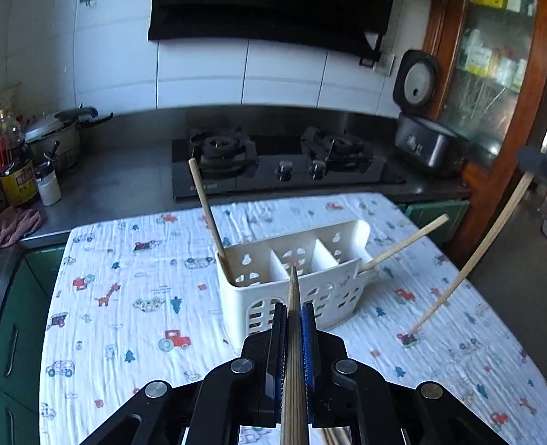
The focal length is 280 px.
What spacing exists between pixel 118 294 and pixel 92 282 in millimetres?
62

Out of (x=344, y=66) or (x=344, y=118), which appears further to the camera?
(x=344, y=118)

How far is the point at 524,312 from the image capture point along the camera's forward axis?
1043mm

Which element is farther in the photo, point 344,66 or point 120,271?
point 344,66

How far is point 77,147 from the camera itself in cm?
74.9

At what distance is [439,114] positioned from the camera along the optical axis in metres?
1.082

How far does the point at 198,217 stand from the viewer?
56.1cm

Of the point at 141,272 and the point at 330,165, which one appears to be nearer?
the point at 141,272

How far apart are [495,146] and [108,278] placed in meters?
1.382

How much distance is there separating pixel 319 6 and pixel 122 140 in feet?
2.835

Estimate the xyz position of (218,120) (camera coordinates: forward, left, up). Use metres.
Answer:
(0.996, 0.214, 0.391)

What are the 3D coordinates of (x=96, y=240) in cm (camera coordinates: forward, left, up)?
(47.3, 35.7, -2.9)

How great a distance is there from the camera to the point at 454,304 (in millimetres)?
421

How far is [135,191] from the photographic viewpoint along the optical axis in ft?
2.143

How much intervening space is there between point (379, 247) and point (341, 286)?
0.872ft

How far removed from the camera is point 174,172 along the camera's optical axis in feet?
2.421

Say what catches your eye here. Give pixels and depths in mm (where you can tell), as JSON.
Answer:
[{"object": "gas hob", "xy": [282, 163], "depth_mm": 784}, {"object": "chopstick", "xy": [293, 378]}, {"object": "rice cooker", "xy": [426, 141], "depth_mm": 916}, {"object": "white three-compartment utensil holder", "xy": [278, 290], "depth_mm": 260}, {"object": "patterned tablecloth", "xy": [121, 311], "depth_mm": 358}]

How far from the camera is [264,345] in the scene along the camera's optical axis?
9.1 cm
